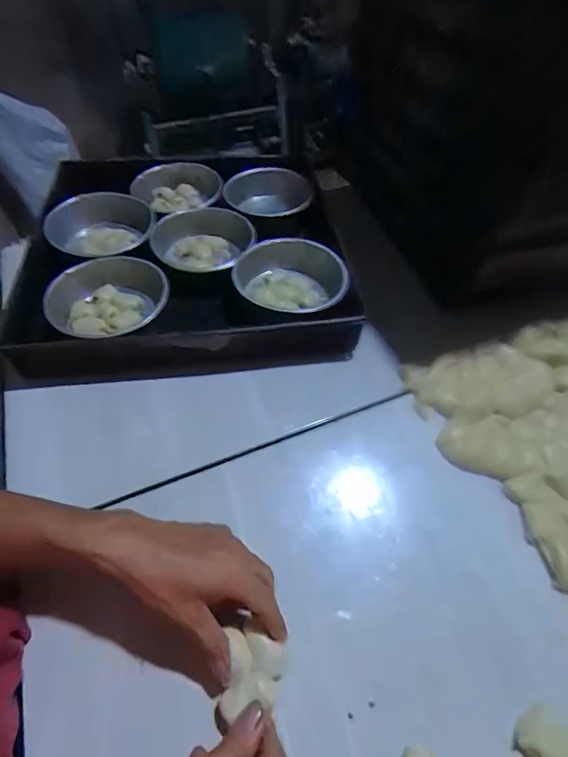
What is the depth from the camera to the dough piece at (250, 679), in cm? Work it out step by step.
Opposite edges: (234, 627), (223, 732)
Physical size across the line of sight ≈ 8.6 cm
Size in pixels = sqrt((234 - 223)^2 + (732 - 627)^2) = 106 px
Focal length ≈ 380 px
Depth = focal length * physical size / size in pixels = 380 * 8.6 / 106 = 30.8 cm
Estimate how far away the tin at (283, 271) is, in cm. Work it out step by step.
Opposite edges: (231, 269), (350, 282)
Physical size across the line of sight ≈ 17.6 cm
Size in pixels = sqrt((350 - 231)^2 + (282 - 269)^2) = 120 px
Depth = focal length * physical size / size in pixels = 380 * 17.6 / 120 = 55.7 cm
